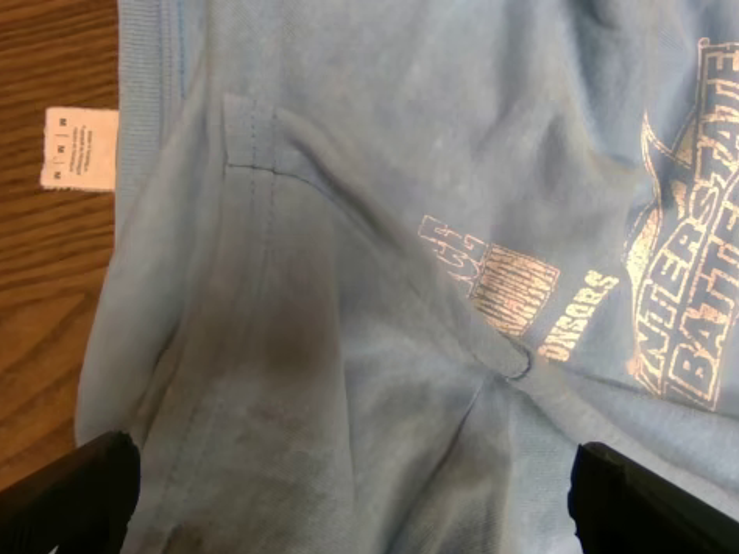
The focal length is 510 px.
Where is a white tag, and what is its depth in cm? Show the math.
Pixel: (80, 131)
Endpoints: (77, 188), (82, 109)
Span in pixels = √((82 - 77)² + (188 - 109)²) = 79 px
Real span ≈ 2.6 cm
Distance = focal length × real span / span in pixels = 510 × 2.6 / 79 = 16.8 cm
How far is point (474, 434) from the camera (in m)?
0.165
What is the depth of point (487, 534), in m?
0.159
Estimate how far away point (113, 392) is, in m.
0.160
